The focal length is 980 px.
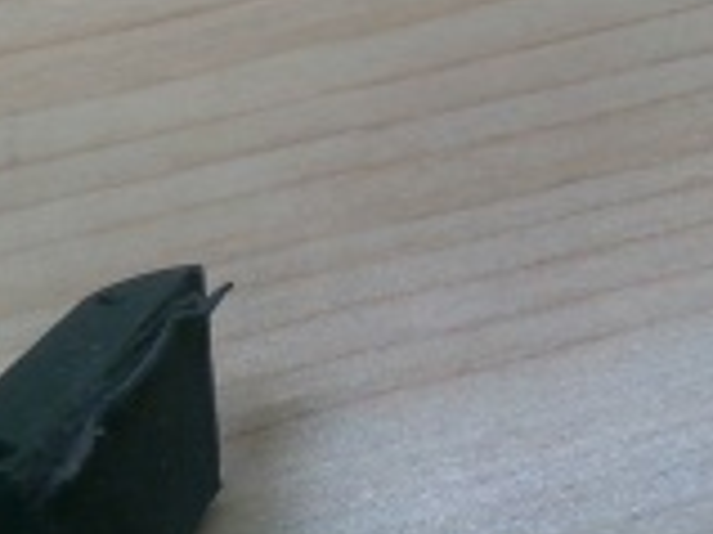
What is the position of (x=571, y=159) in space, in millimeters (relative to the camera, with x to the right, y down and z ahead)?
(29, -14, 126)

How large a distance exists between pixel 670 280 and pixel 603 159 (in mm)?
19

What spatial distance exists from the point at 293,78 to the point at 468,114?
25 mm

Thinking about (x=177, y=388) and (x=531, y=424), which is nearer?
(x=177, y=388)

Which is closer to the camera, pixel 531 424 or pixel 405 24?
pixel 531 424

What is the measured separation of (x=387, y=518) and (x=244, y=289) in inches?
1.33

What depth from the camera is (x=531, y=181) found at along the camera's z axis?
12.5cm

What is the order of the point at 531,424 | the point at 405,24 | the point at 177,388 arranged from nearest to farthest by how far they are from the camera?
the point at 177,388, the point at 531,424, the point at 405,24

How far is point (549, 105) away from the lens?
13.1 cm

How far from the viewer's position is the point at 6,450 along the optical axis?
68 millimetres

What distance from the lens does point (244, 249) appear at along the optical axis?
0.126 metres

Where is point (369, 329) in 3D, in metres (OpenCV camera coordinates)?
(0.002, 0.008, 0.119)

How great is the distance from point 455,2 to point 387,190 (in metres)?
0.033

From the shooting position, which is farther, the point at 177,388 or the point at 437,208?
the point at 437,208

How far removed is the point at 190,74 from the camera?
13.9 cm

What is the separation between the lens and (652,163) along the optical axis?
0.125m

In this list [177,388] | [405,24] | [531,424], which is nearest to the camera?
[177,388]

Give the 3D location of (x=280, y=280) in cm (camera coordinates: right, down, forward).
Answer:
(-0.9, 0.2, 12.3)

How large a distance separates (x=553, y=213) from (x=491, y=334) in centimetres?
1.9

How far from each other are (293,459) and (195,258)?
0.030 meters

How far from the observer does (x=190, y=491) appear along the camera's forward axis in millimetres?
96

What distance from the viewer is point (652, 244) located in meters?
0.120

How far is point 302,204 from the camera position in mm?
128
